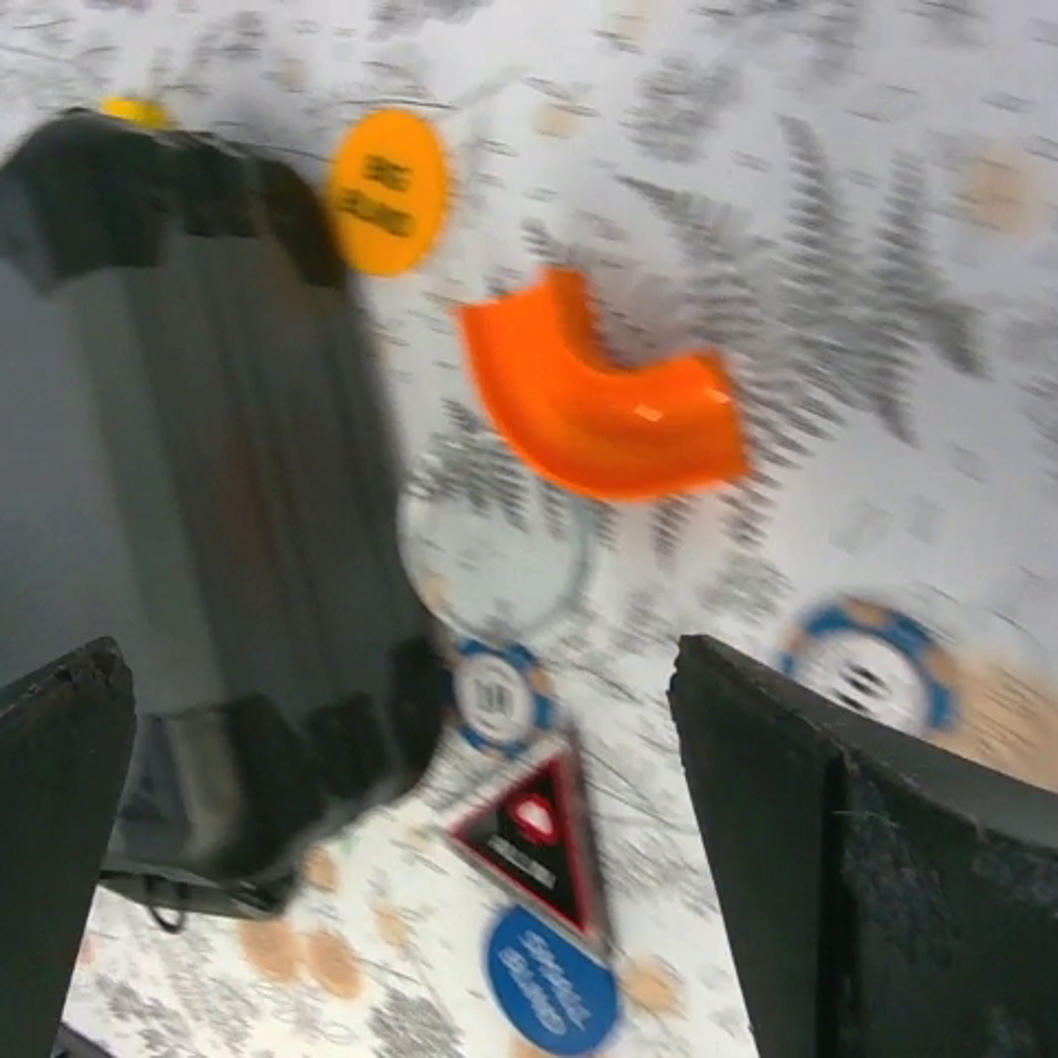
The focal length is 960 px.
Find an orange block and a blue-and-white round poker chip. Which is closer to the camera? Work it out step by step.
Orange block: pixel (629, 435), depth: about 23.9 cm
Blue-and-white round poker chip: pixel (505, 704), depth: about 29.5 cm
Depths: 23.9 < 29.5
Closer to the camera: orange block
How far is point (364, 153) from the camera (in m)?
0.296
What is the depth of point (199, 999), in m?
0.442
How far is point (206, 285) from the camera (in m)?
0.264
